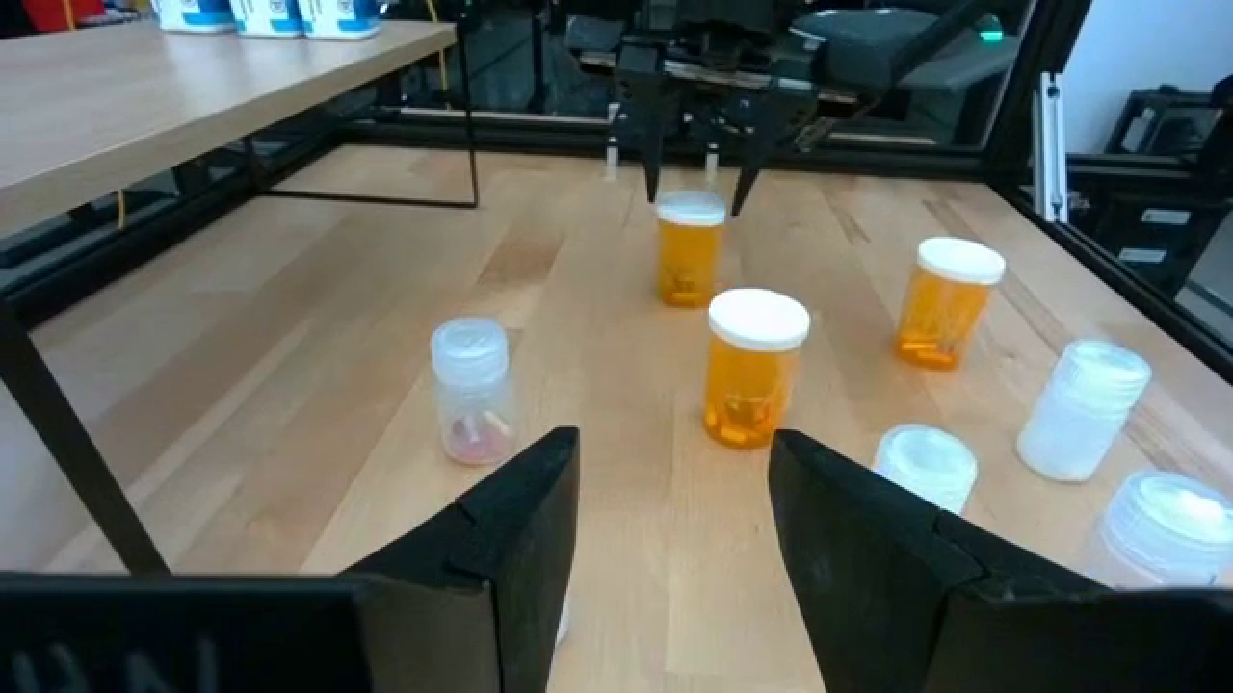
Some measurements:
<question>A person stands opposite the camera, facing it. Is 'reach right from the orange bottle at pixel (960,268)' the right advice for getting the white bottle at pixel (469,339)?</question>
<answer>Yes.</answer>
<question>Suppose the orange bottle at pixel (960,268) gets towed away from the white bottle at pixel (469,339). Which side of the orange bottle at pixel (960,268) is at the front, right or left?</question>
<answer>Right.</answer>
